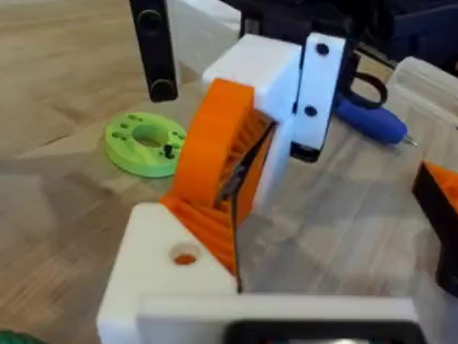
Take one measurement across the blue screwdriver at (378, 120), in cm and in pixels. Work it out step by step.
Real span ≈ 4.5 cm
Endpoints: (371, 136), (384, 109)
Apparent span = √((384 - 371)² + (136 - 109)²) = 30 px
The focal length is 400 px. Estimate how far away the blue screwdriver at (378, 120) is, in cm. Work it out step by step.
Depth = focal length · real span / apparent span = 400 · 4.5 / 30 = 60.0 cm
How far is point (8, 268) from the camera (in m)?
0.28
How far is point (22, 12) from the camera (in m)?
0.59
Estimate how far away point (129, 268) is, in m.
0.13
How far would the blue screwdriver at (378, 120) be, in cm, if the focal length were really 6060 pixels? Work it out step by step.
Depth = focal length · real span / apparent span = 6060 · 4.5 / 30 = 909.0 cm
